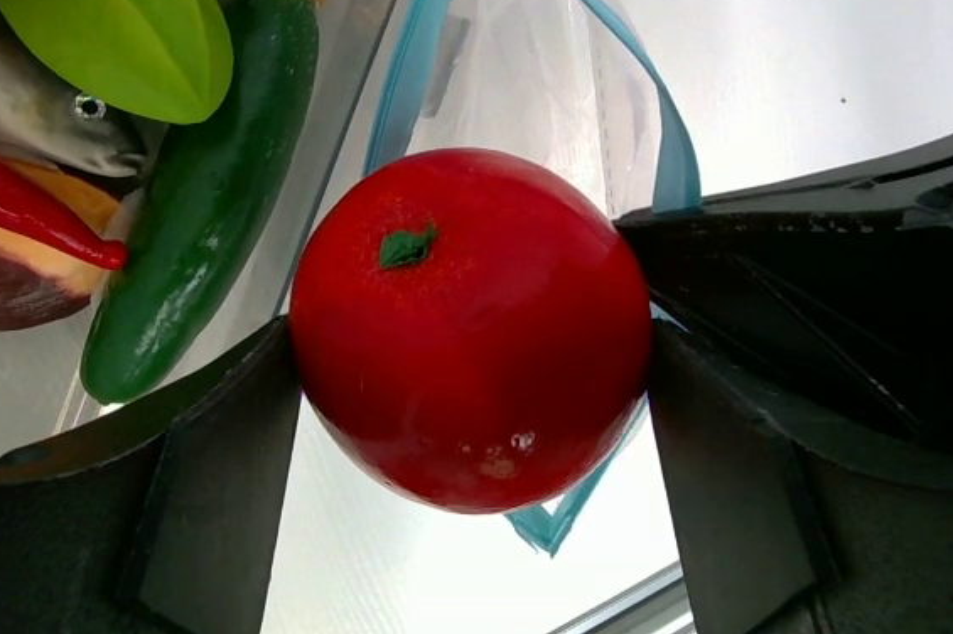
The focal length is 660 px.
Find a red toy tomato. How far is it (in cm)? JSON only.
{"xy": [473, 326], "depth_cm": 11.3}
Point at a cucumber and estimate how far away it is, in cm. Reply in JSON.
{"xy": [203, 201], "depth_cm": 23.3}
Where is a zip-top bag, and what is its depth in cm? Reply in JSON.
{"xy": [555, 93], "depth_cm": 33.1}
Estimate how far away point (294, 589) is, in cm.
32.9
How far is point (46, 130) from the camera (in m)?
0.216
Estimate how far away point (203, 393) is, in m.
0.097
